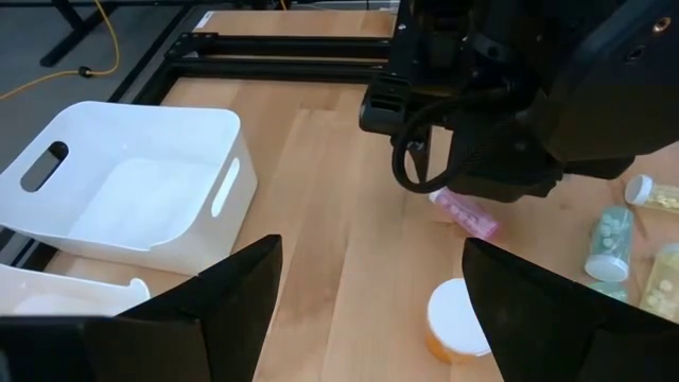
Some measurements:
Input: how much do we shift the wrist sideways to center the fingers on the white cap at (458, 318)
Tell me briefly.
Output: 0.060 m to the right, roughly.
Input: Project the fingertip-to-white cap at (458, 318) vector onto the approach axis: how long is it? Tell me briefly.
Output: Close to 0.072 m.
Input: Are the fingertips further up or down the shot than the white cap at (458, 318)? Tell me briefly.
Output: The fingertips are further up in the shot.
